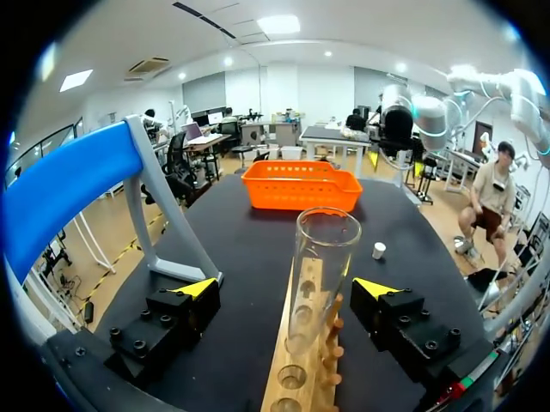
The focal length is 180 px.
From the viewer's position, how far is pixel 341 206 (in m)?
0.43

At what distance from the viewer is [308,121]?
14.954ft

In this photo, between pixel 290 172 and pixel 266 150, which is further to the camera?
pixel 266 150

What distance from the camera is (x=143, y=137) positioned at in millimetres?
153

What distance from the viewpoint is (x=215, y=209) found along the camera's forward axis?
0.47 meters

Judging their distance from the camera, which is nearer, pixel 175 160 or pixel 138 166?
pixel 138 166

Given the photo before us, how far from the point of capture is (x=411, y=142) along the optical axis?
1.051ft

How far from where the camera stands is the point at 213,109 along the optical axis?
4.74m

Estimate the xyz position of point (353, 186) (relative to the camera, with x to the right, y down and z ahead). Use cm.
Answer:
(18.8, -7.6, 46.3)

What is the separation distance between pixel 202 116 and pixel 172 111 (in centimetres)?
316.6

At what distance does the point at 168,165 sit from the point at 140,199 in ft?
4.21

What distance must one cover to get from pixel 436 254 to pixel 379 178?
2.75m

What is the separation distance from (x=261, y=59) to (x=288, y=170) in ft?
15.75

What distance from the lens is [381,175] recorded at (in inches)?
115.40

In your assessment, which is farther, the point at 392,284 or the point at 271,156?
the point at 271,156

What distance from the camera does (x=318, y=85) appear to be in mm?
3988

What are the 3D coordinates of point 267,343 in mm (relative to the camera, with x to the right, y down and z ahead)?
(-20, 164, 190)
